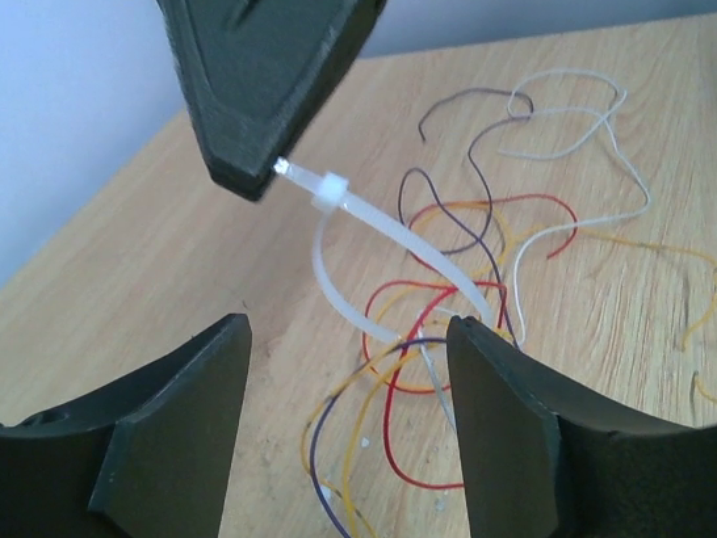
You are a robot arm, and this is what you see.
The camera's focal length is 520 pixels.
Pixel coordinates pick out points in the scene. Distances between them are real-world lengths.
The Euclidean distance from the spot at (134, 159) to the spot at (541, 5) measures 54.0 centimetres.
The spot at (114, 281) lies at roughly 48.4 centimetres from the camera.
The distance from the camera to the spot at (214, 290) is 43.2 centimetres.
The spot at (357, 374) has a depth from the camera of 33.0 centimetres.
